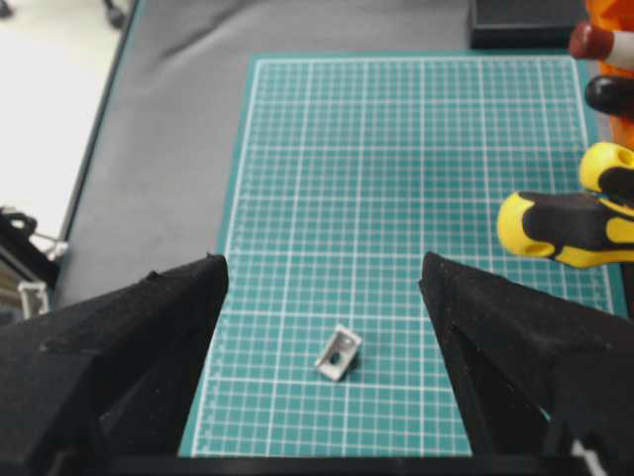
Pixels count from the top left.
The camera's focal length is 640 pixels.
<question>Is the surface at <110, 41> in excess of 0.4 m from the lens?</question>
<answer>yes</answer>
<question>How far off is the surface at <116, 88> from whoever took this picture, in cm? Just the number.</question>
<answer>57.1</answer>
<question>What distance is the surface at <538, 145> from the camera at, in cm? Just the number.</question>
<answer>50.2</answer>
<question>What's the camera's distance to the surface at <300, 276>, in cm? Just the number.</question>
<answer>47.1</answer>
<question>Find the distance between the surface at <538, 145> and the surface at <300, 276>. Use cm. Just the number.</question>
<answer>21.3</answer>
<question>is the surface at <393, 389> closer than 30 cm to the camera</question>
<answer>no</answer>
